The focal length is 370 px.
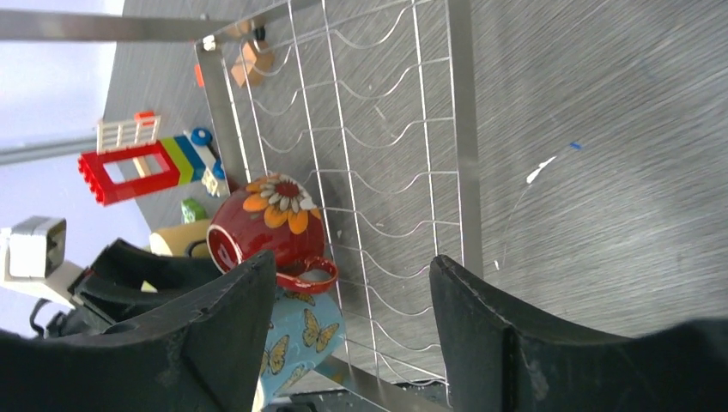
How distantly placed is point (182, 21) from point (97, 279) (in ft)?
0.802

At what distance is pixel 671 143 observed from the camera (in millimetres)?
218

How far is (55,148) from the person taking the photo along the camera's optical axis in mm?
872

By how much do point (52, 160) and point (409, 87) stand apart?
3.122ft

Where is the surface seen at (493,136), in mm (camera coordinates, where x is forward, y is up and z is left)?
(285, 57, -103)

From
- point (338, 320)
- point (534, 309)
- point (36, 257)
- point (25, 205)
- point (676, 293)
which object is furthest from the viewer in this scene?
point (25, 205)

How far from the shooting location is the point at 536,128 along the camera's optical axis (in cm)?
26.3

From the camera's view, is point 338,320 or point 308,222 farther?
point 338,320

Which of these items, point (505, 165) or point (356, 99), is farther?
point (356, 99)

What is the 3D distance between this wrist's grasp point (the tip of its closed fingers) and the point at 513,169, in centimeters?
18.6

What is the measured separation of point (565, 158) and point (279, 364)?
288mm

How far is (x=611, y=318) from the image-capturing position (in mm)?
270

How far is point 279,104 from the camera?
0.432 metres

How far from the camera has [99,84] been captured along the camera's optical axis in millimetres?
775

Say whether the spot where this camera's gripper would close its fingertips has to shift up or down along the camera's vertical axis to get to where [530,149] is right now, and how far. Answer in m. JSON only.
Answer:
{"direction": "up", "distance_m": 0.062}

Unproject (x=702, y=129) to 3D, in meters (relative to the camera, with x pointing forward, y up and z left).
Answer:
(0.207, 0.046, -0.194)

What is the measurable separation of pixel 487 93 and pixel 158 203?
28.44 inches

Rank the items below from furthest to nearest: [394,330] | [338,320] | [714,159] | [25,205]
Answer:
[25,205] > [394,330] > [338,320] > [714,159]

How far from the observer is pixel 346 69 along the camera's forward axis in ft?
1.164

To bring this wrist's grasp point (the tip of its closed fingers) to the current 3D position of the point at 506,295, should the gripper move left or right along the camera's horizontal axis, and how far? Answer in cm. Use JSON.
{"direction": "right", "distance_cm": 4.0}

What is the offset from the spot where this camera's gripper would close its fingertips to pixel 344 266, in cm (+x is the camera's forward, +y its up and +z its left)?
(29.9, -4.9, 1.5)

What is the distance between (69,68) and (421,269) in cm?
77.3

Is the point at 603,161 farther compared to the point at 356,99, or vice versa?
the point at 356,99

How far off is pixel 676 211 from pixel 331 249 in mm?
324

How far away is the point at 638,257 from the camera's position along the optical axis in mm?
247

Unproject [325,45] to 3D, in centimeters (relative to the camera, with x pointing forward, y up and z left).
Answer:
(36.2, 16.2, 3.3)

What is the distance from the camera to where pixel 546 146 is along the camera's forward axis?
26.2cm
